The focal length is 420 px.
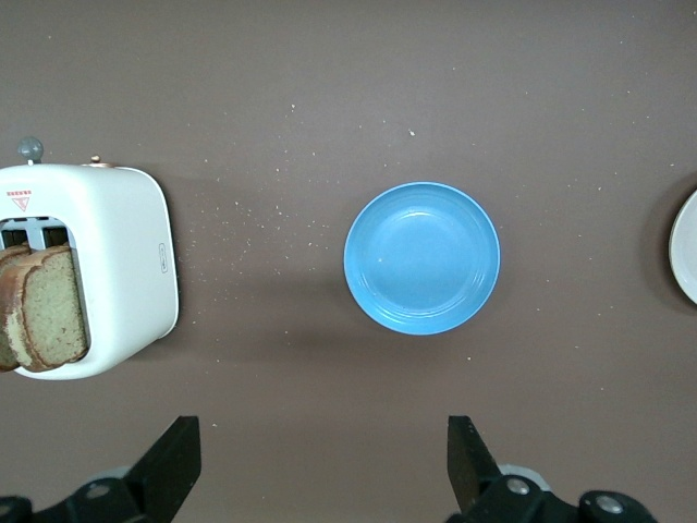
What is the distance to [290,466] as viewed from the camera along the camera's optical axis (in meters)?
0.62

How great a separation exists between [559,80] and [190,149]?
1.559 feet

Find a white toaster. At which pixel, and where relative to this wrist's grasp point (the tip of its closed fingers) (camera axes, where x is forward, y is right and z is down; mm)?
(121, 263), offset (279, -233, -65)

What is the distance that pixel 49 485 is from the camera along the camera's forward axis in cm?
64.6

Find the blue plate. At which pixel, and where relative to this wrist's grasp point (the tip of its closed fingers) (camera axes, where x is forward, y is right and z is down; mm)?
(422, 258), offset (392, 102, -72)

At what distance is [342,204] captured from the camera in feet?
1.82

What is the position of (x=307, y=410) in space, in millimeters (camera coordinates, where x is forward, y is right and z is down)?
(607, -64, 208)

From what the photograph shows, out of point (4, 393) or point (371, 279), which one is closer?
point (371, 279)

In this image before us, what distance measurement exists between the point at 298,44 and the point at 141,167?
10.25 inches

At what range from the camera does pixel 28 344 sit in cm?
35.6

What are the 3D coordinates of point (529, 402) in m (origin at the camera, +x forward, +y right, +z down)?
(0.592, 0.250, 0.192)

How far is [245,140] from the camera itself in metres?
0.55

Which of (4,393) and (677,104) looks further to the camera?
(4,393)

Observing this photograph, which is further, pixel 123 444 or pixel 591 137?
pixel 123 444

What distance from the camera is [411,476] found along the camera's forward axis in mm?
619

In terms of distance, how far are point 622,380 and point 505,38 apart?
0.48 meters

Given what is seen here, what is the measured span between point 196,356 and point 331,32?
1.539 ft

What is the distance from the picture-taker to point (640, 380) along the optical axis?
0.58 metres

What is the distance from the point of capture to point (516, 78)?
0.52 meters
